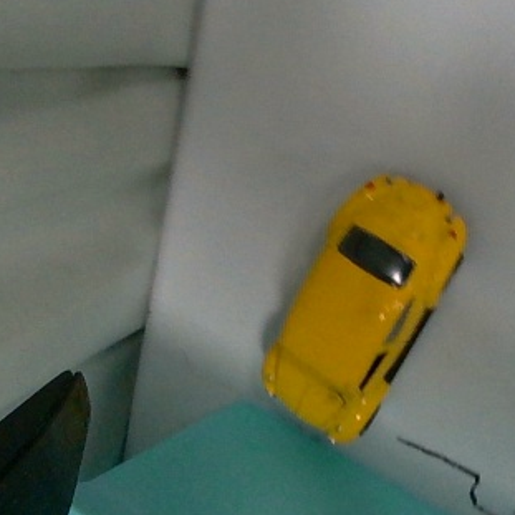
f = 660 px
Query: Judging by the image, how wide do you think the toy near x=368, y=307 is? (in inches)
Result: About 1.7 in.
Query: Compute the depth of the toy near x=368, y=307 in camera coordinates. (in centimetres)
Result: About 21.4 cm.
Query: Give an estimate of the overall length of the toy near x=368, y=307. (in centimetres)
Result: About 9.5 cm.
